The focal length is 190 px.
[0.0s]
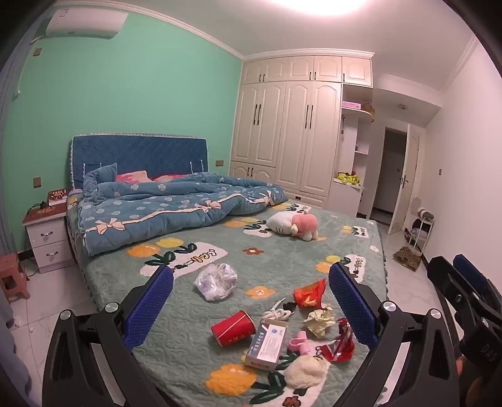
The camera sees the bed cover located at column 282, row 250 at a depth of 3 ft.
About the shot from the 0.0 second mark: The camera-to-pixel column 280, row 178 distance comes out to 9 ft.
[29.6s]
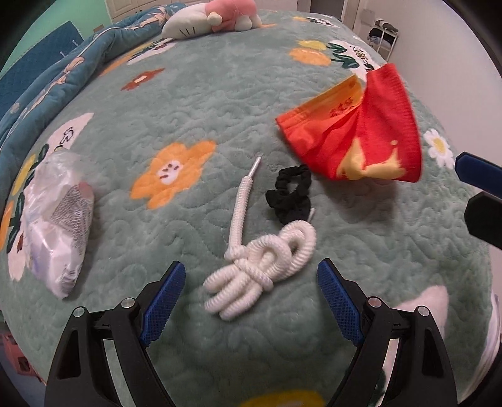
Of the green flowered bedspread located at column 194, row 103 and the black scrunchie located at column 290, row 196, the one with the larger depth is the green flowered bedspread.
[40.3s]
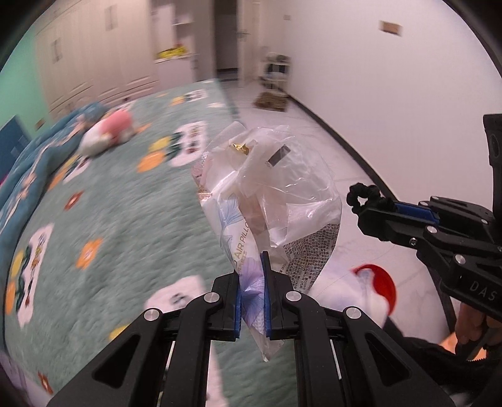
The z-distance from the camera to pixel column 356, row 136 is 4 ft.
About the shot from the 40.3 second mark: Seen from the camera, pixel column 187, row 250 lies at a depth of 1 ft.
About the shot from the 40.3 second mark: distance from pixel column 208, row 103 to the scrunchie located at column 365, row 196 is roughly 3 ft
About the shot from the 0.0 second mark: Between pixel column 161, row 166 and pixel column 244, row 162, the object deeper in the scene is pixel column 244, row 162.
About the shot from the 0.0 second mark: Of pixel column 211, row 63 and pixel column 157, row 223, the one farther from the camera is pixel column 211, row 63.
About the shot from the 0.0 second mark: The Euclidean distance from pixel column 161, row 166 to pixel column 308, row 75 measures 7 ft.
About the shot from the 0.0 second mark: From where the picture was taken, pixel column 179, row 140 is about 7 ft away.
